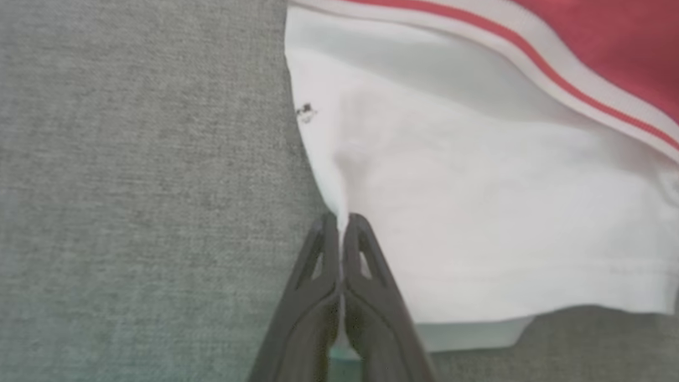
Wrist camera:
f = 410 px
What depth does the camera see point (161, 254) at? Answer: Roughly 97 millimetres.
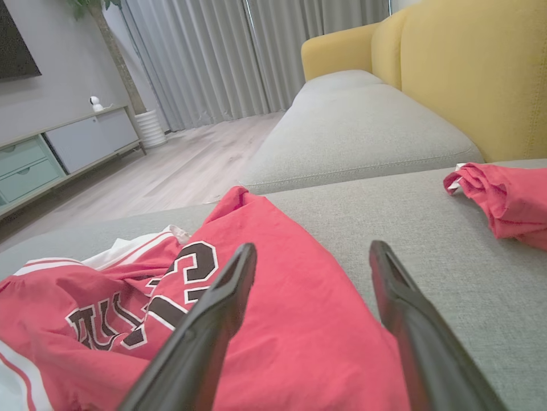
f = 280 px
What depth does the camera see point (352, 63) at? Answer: Roughly 2518 millimetres.
